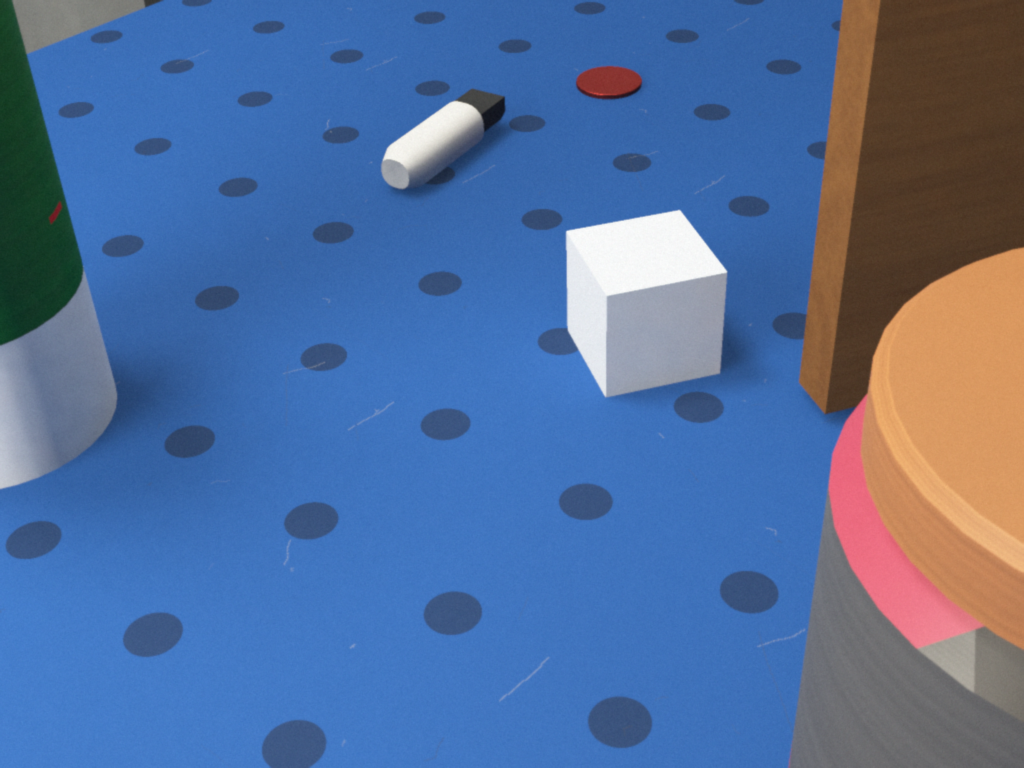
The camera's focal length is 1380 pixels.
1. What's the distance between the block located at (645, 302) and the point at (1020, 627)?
194 millimeters.
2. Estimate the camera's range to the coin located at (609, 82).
501 millimeters.
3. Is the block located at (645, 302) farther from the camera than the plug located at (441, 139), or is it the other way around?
The plug.
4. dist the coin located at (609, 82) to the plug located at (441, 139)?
85 millimeters.
